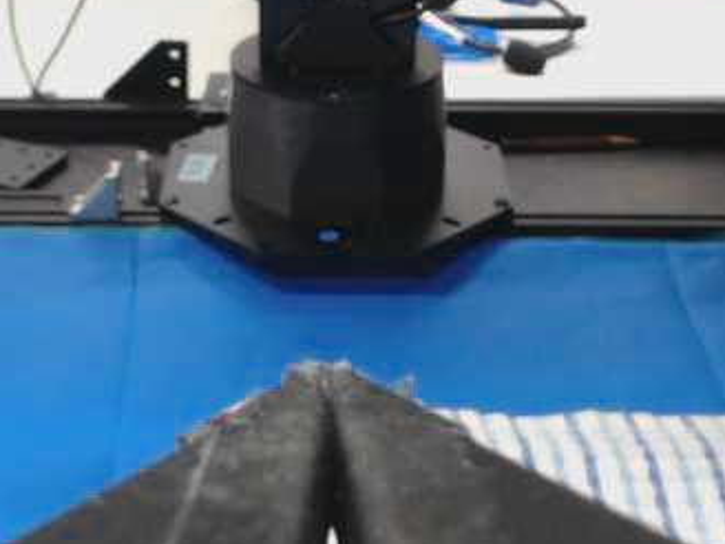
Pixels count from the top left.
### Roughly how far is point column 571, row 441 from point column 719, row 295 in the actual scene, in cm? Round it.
14cm.

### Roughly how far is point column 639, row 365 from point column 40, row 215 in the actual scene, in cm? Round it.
31cm.

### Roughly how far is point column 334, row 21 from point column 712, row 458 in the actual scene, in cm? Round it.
24cm.

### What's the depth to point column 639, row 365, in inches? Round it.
24in.

